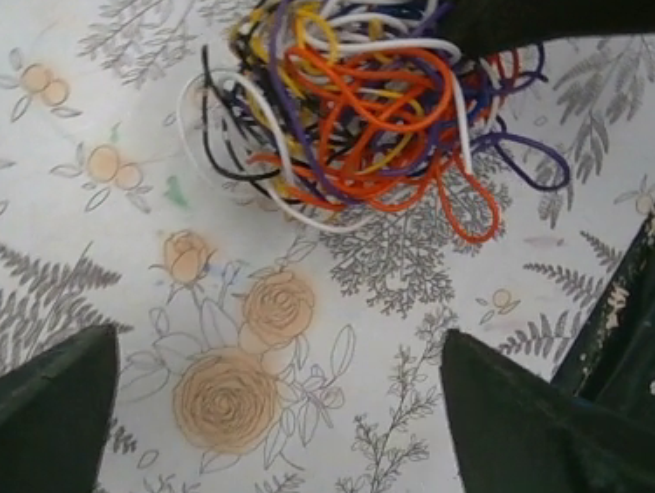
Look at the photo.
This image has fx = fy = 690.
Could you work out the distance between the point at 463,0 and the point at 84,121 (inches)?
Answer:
5.4 in
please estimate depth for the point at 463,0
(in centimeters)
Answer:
17.3 cm
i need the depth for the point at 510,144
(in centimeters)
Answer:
27.6 cm
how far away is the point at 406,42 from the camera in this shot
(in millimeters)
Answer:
168 mm
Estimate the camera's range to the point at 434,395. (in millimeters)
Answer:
276 mm
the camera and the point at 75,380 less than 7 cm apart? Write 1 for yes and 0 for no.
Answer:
0
